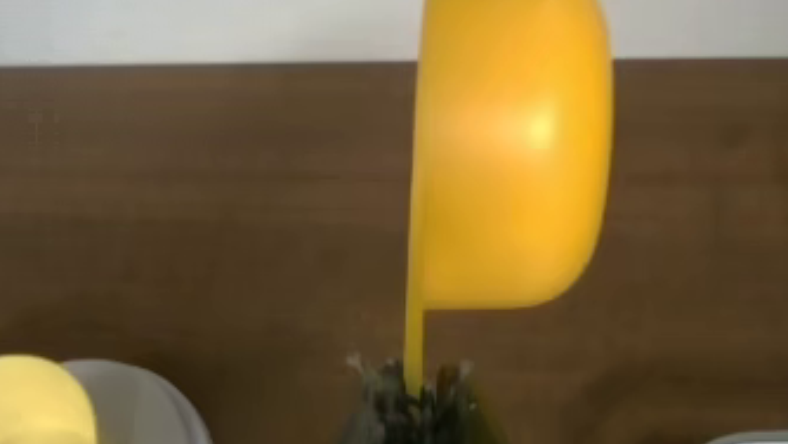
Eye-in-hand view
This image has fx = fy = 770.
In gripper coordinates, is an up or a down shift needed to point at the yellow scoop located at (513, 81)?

up

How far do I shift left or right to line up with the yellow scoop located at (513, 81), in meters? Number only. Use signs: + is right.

+0.010

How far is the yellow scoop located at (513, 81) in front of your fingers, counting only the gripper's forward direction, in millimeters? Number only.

16

